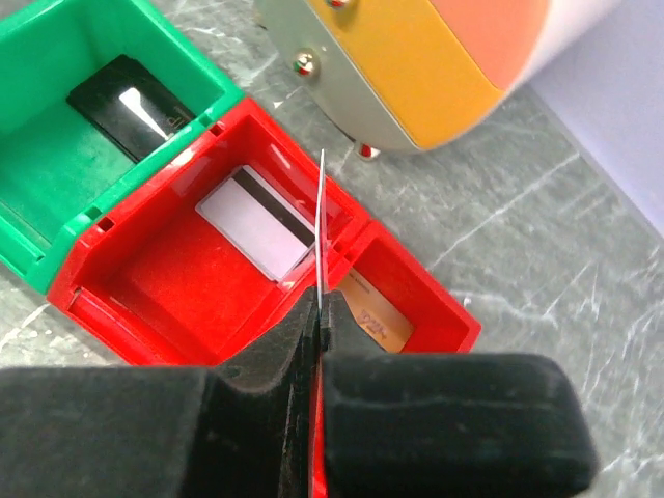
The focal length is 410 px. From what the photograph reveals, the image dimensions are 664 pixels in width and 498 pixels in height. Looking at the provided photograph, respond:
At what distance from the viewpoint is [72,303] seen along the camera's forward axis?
253mm

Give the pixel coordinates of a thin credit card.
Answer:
(322, 208)

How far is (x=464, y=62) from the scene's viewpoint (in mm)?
227

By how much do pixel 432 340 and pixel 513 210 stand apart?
191mm

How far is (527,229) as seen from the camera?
0.443 m

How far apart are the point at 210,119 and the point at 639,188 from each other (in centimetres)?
50.0

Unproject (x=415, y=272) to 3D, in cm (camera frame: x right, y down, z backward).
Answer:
(5.6, 1.9, -30.0)

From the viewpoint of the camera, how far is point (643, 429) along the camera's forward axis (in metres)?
0.450

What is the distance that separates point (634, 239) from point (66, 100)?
610 millimetres

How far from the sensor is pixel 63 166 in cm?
29.9

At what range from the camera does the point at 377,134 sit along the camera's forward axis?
322 millimetres

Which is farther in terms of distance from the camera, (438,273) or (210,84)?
(438,273)

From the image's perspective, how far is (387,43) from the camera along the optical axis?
0.256m

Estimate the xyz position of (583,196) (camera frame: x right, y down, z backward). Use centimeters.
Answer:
(29.0, -5.9, -48.1)

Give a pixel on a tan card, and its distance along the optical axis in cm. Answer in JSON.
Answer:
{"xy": [376, 317], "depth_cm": 35.8}

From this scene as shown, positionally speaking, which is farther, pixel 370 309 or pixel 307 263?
pixel 370 309

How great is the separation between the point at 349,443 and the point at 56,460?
0.021 m

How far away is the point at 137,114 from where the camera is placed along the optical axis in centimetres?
31.5
